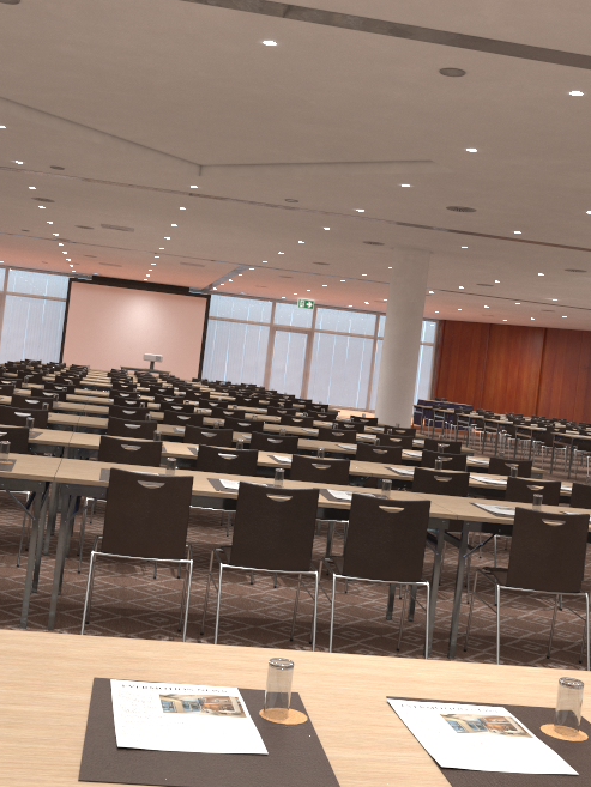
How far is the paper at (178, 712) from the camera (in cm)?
217.5
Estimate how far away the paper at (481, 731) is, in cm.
226.0
